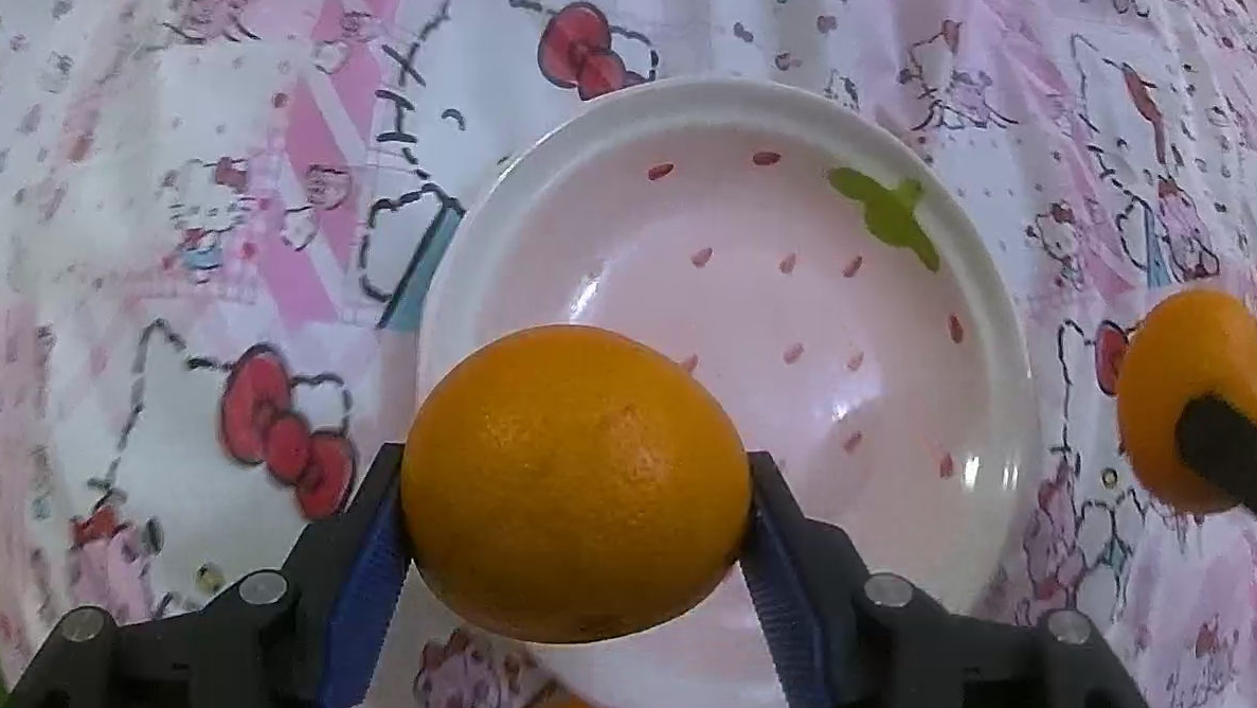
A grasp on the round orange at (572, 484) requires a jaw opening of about 54 mm.
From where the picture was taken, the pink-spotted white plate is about 213 mm away.
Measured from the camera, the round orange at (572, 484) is 86 mm away.
